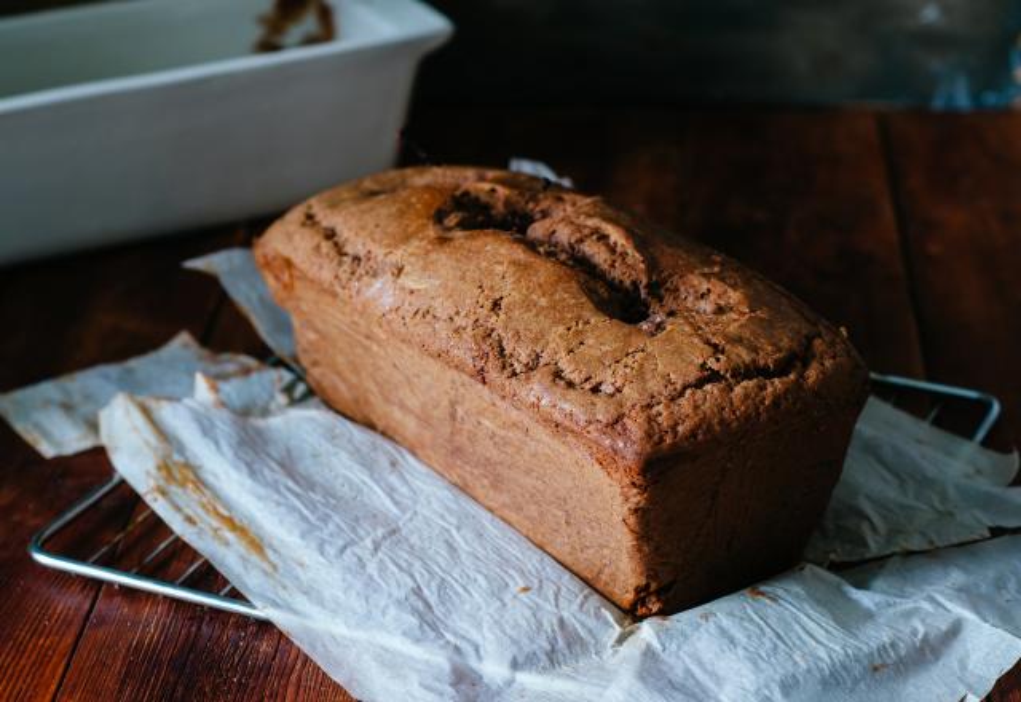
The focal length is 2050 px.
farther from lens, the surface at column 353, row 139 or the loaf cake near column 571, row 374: the surface at column 353, row 139
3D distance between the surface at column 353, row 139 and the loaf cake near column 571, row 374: 0.33 metres
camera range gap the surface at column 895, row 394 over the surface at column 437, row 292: 0.13 metres
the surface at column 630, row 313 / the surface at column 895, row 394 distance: 0.19 metres
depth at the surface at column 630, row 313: 0.74 metres
